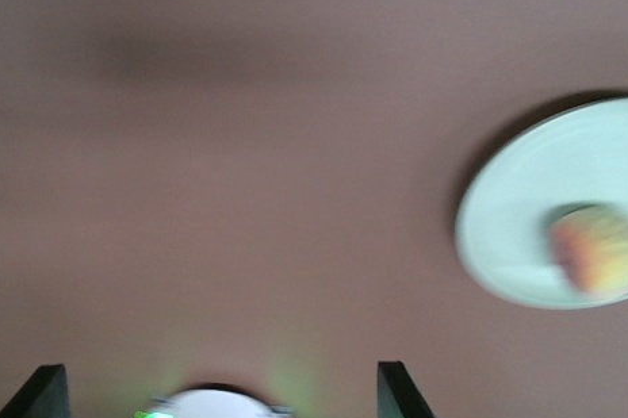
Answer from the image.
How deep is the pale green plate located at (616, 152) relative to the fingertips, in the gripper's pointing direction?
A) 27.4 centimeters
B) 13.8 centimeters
A)

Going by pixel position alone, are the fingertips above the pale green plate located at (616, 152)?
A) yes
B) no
B)

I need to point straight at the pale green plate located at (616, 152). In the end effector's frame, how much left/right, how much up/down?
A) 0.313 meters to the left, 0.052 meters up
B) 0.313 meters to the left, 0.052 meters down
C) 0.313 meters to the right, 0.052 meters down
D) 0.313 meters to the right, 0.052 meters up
D)

